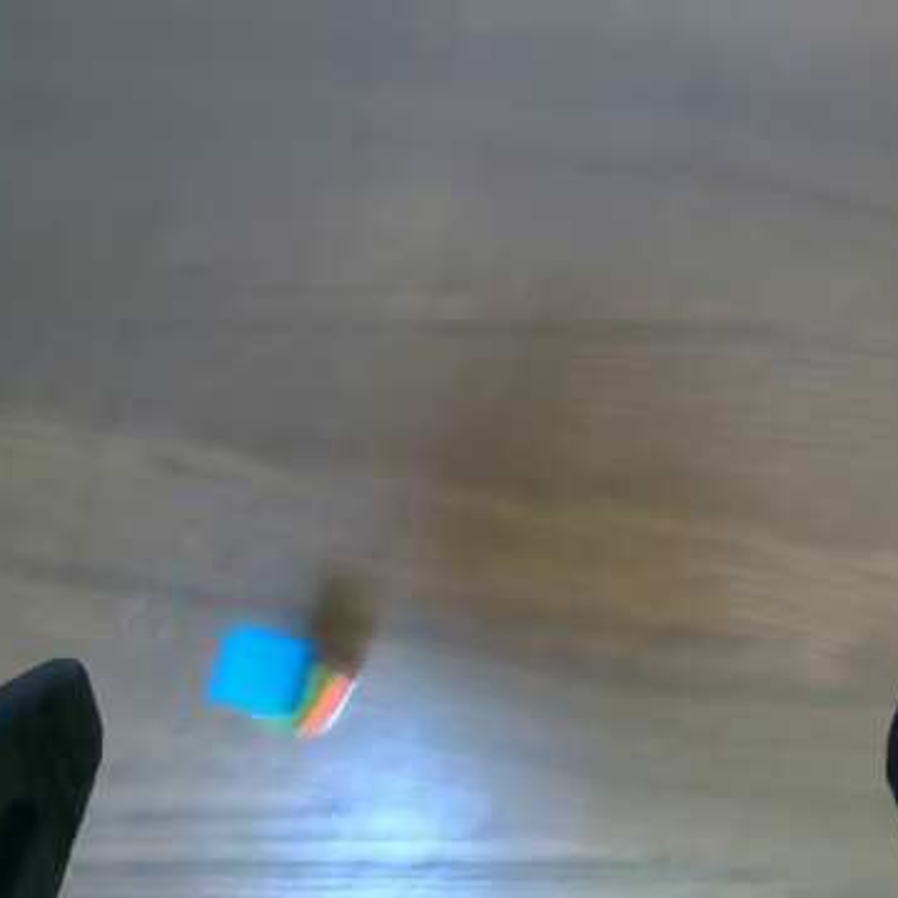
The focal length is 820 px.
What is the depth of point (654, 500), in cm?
43.3
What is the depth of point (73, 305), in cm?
45.9
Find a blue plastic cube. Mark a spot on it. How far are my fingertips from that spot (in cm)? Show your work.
Where the fingertips would meet: at (490, 709), depth ≈ 9.9 cm
Blue plastic cube: at (260, 672), depth ≈ 30.2 cm
Forward = object depth − fingertip depth = 30.2 − 9.9 = 20.3 cm
Right of the fingertips ≈ -8.5 cm
Down from the fingertips ≈ 4.9 cm
Straight-line distance = √(forward² + right² + down²) = √(20.3² + (-8.5)² + 4.9²) = 22.5 cm
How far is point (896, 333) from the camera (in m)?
0.460
